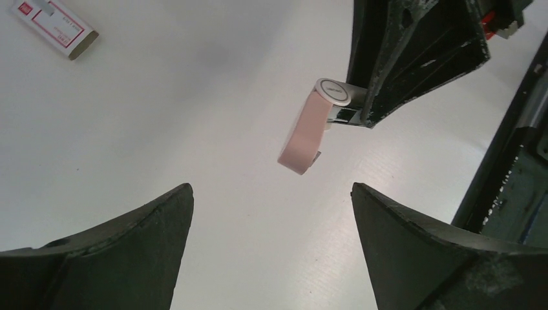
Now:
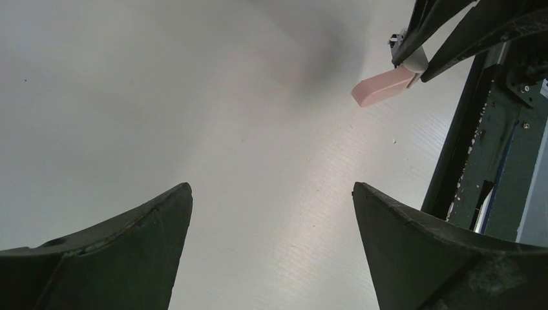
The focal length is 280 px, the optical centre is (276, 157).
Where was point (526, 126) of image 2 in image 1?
out of view
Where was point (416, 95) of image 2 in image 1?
[428, 165]
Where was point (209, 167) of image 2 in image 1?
[218, 238]
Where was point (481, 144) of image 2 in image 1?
[499, 214]
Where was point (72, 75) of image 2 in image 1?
[110, 162]
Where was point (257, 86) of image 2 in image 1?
[265, 165]
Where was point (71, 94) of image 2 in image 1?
[110, 178]
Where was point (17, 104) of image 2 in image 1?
[72, 187]
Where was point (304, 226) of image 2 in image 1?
[301, 292]
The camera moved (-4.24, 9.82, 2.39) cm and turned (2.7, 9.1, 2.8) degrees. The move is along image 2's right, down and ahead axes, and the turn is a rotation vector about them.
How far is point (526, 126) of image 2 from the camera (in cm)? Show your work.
In image 1: out of view, so can't triangulate
Depth: about 39.7 cm
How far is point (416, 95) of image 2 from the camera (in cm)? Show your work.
In image 1: (428, 165)
Lens distortion: small
Corrected for the turn = (428, 165) rotated by (-2.7, -9.1, -2.8) degrees = (375, 171)
Parallax in y = 171 - 95 = 76 px
Pixels from centre = 171 - 157 = 14 px
Depth = (focal length * move down - pixels from centre * move ahead) / parallax = (280 * 9.82 - 14 * 2.39) / 76 = (2749.6 - 33.46) / 76 = 2716.14 / 76 = 35.7 cm
